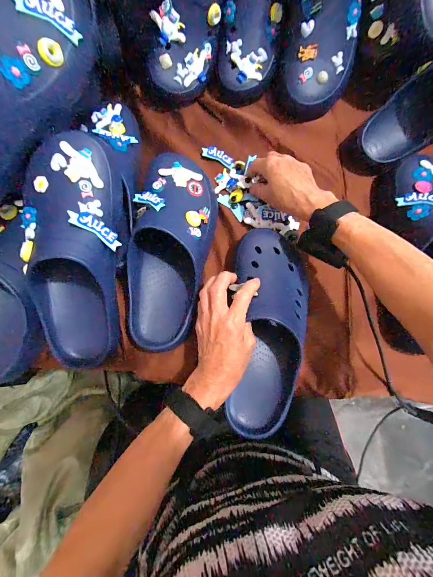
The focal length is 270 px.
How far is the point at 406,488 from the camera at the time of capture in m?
0.868

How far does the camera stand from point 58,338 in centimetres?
37.2

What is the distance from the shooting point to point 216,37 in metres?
0.432

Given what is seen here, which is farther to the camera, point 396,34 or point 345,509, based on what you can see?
point 396,34

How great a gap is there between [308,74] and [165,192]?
307mm

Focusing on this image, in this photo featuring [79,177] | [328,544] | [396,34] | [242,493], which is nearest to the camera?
[328,544]

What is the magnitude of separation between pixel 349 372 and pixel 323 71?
0.480m

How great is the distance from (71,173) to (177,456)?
34.6cm

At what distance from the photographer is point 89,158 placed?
0.319 m

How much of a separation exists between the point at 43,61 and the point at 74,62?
38mm

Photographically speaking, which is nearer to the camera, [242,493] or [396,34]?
[242,493]

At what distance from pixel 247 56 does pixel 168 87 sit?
0.141m

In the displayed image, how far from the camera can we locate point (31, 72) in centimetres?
27.7

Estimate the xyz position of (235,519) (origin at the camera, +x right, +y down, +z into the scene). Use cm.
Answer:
(1.6, 20.1, 23.0)

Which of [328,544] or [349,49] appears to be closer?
[328,544]

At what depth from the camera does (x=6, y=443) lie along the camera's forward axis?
2.518ft

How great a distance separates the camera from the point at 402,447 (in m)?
0.972

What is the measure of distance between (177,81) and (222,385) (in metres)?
0.489

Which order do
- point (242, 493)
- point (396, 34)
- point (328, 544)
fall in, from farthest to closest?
point (396, 34) > point (242, 493) > point (328, 544)

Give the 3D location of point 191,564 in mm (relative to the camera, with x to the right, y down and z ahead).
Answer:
(-18, 200, 192)

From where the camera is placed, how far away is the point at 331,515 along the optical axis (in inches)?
8.05

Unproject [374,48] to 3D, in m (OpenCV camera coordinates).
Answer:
(0.258, -0.392, 0.437)

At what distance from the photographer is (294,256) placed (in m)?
0.399
